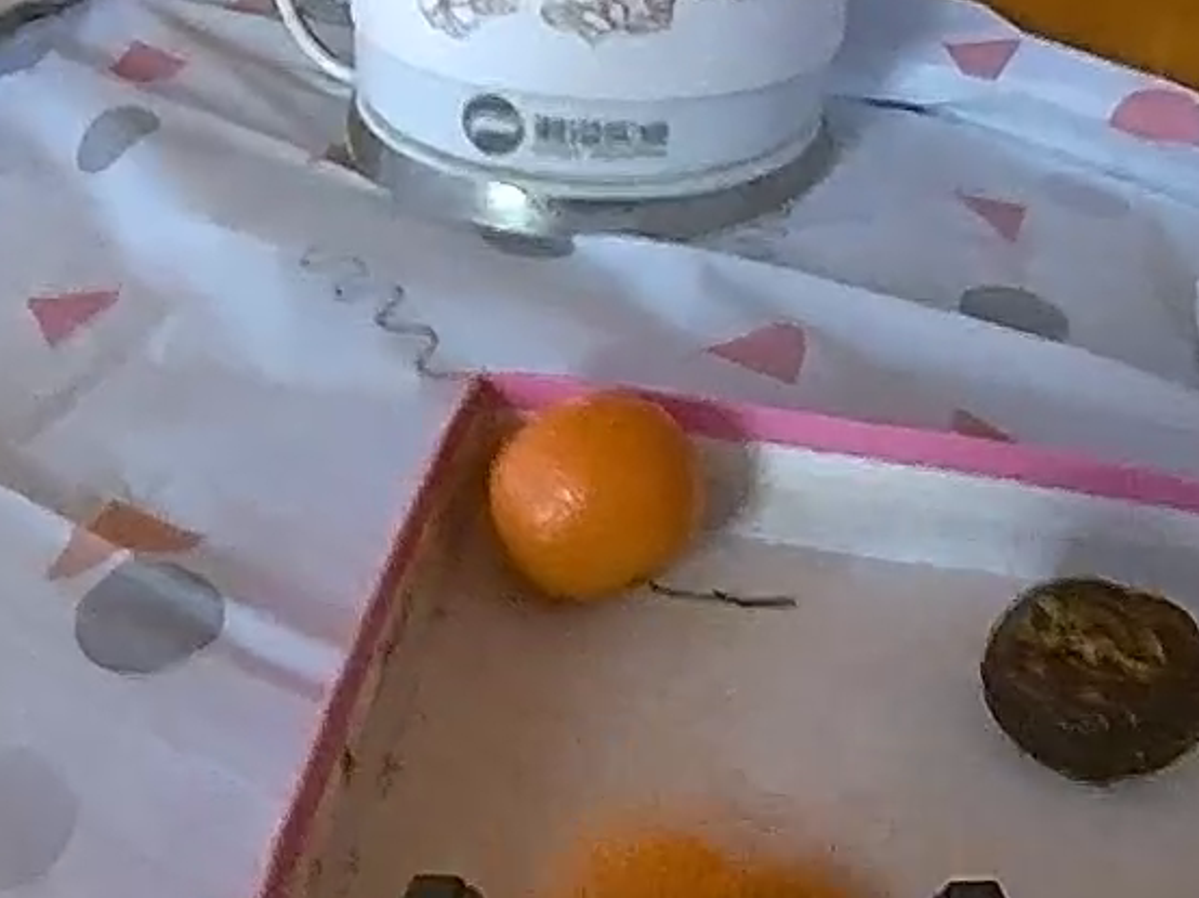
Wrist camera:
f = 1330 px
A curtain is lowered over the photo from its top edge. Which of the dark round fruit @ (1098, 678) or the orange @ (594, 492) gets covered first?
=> the orange
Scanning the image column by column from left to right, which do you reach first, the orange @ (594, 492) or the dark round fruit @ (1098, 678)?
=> the orange
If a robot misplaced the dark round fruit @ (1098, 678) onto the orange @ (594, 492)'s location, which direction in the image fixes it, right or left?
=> right
